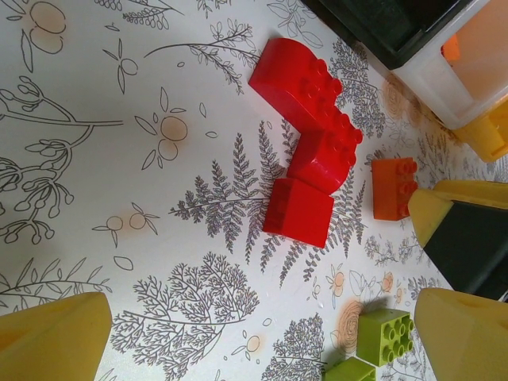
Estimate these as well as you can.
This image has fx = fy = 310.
- EE-frame vertical error the black container at (394,28): up: 8.0 centimetres
- distance, fingertips to the orange lego at (394,186): 18.0 centimetres
- the black container at (394,28) lateral side: right
